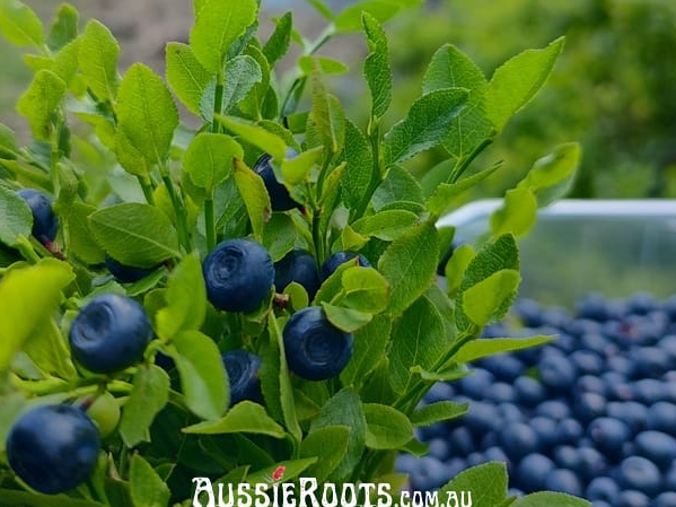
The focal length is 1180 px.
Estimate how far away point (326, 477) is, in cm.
13.4
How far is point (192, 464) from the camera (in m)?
0.139
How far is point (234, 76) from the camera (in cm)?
13.8
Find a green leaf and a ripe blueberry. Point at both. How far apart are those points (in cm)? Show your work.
Green leaf: pixel (281, 382), depth ≈ 13.0 cm
Ripe blueberry: pixel (53, 447), depth ≈ 11.2 cm
Gap in the image plane ≈ 2.1 cm
Depth gap = 13.0 − 11.2 = 1.8 cm
Straight-line distance = √(gap in the image plane² + depth gap²) = √(2.1² + 1.8²) = 2.8 cm
